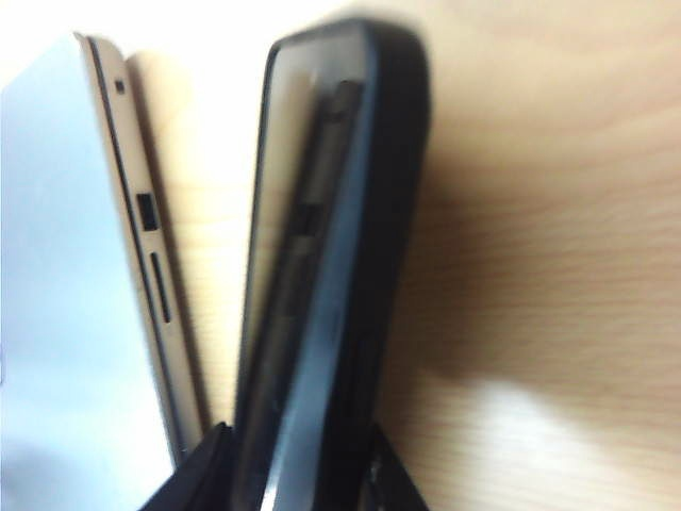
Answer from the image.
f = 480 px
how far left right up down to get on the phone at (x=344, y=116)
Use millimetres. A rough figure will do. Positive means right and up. 8, 60
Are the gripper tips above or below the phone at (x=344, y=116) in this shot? below
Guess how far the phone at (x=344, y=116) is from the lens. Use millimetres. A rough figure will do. 76
